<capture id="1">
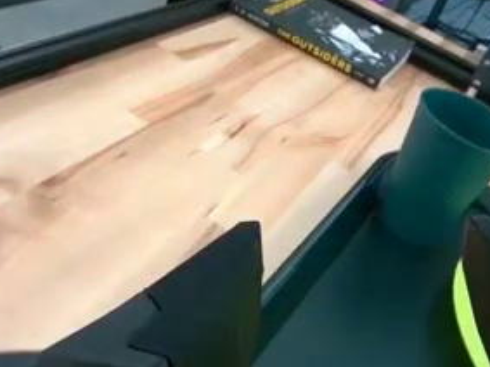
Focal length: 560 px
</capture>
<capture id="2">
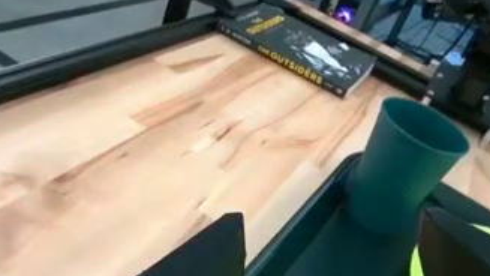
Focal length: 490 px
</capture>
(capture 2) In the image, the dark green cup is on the right.
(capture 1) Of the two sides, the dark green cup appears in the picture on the right.
